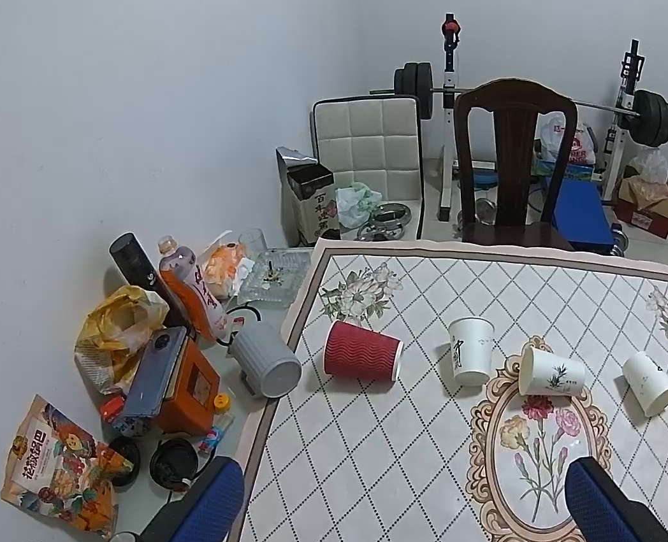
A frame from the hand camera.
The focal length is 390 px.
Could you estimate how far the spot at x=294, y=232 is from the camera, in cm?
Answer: 137.7cm
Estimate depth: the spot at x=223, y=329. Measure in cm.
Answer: 74.1cm
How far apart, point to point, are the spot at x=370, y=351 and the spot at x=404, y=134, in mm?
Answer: 1082mm
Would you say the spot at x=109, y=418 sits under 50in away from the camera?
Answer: yes
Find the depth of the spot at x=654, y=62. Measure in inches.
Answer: 58.2in
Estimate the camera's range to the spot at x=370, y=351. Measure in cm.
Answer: 56.0cm
